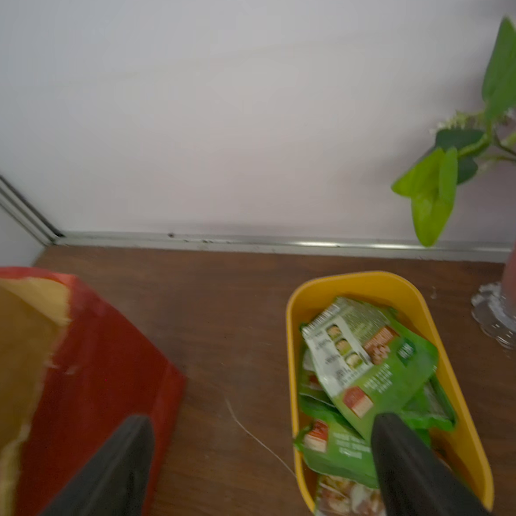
Question: Camera-to-green packet at pixel 375,360 range (inches)? Reply in plain English.
Answer: Relative to the camera, the green packet at pixel 375,360 sits at a depth of 12.2 inches.

Question: Camera-to-yellow tub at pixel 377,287 range (inches)? Reply in plain English.
Answer: Relative to the camera, the yellow tub sits at a depth of 15.1 inches.

Question: What lateral correction lines the TCP up with the green packet at pixel 375,360 (inches)? Reply in plain English.
Answer: The off-center distance of the green packet at pixel 375,360 from the gripper centerline is 5.2 inches to the right.

Question: Operator check: the yellow tub left or right of TCP? Reply in plain English.
Answer: To grasp the yellow tub, the jaws have to slide right.

